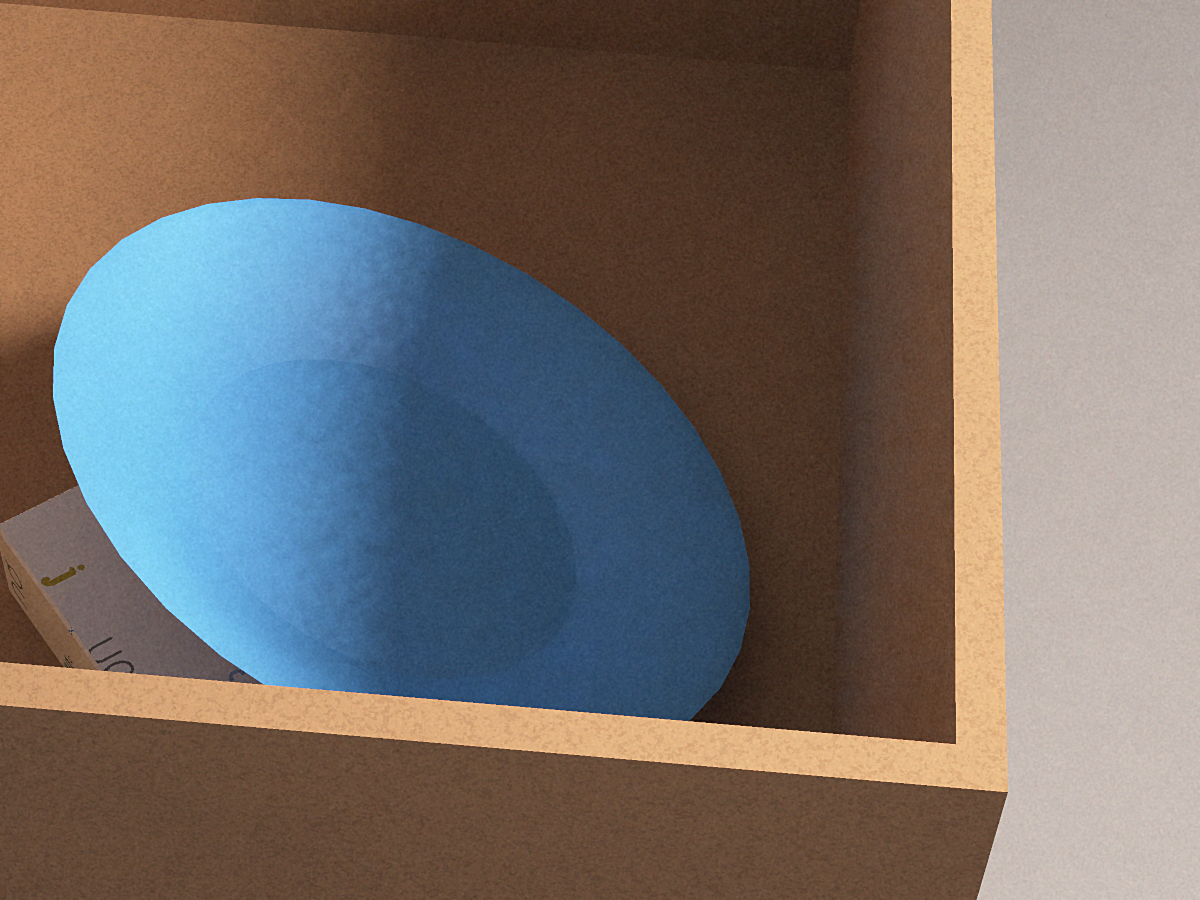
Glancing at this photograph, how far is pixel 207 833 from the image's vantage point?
42.1cm

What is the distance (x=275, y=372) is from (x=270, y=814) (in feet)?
0.875

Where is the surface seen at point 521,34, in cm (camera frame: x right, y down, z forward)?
(-2.4, -12.7, 80.9)

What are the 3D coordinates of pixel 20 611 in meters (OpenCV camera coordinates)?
(-0.147, 0.041, 0.672)

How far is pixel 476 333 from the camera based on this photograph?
2.303 ft

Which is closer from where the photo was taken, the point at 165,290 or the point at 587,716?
the point at 587,716

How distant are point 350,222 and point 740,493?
0.412ft

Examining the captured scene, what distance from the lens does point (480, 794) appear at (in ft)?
1.331

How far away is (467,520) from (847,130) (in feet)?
0.666

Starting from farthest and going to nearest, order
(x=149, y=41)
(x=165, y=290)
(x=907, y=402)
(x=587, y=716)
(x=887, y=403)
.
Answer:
(x=149, y=41)
(x=165, y=290)
(x=887, y=403)
(x=907, y=402)
(x=587, y=716)

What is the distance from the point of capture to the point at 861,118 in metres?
0.738

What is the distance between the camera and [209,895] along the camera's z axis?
0.437 meters

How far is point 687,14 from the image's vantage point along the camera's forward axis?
2.615 feet

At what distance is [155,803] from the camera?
41.5 centimetres

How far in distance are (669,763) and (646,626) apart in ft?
0.849

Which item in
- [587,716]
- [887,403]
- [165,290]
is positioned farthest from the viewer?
[165,290]

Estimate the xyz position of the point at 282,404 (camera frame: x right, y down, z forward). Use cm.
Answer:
(-7.9, -1.1, 66.2)

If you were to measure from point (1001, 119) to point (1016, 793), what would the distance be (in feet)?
1.892

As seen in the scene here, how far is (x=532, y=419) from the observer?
27.41 inches

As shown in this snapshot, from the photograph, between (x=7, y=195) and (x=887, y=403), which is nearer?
(x=887, y=403)

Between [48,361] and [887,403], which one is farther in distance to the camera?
[48,361]

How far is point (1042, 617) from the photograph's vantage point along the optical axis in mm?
1652

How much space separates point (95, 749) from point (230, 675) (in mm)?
224
